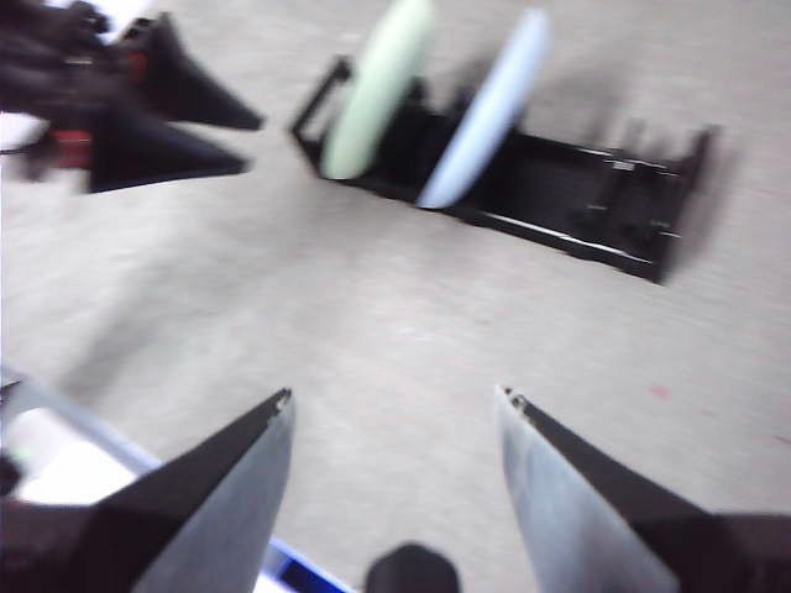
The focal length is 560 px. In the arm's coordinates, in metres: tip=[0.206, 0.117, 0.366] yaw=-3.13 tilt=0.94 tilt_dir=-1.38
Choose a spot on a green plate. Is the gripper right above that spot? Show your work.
Green plate: pixel (377, 87)
Spot straight below the gripper: (506, 563)
Error right in the picture ≈ -0.068 m
Error up in the picture ≈ 0.347 m
Picture right, in the arm's axes = (cos(yaw), sin(yaw)) = (cos(-3.13), sin(-3.13)) = (-1.000, -0.012)
Picture up, in the arm's axes = (-sin(yaw), cos(yaw)) = (0.012, -1.000)
Move = error right * picture right + error up * picture up = -0.068 * (-1.000, -0.012) + 0.347 * (0.012, -1.000) = (0.072, -0.346) m
Target = tip + move = (0.206, 0.117) + (0.072, -0.346) = (0.278, -0.229) m
Distance to move = sqrt(0.072^2 + (-0.346)^2) = 0.353 m
Lined up (within 0.02 m)? 0.353 >= 0.02, so no
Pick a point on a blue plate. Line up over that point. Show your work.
Blue plate: pixel (488, 104)
Spot straight below the gripper: (506, 563)
Error right in the picture ≈ 0.023 m (as if seen from straight overhead; perspective puts the point's pixel left of the landing spot)
Error up in the picture ≈ 0.295 m
Picture right, in the arm's axes = (cos(yaw), sin(yaw)) = (cos(-3.13), sin(-3.13)) = (-1.000, -0.012)
Picture up, in the arm's axes = (-sin(yaw), cos(yaw)) = (0.012, -1.000)
Move = error right * picture right + error up * picture up = 0.023 * (-1.000, -0.012) + 0.295 * (0.012, -1.000) = (-0.019, -0.295) m
Target = tip + move = (0.206, 0.117) + (-0.019, -0.295) = (0.187, -0.178) m
Distance to move = sqrt((-0.019)^2 + (-0.295)^2) = 0.296 m
Lined up already (within 0.02 m)? 0.296 >= 0.02, so no
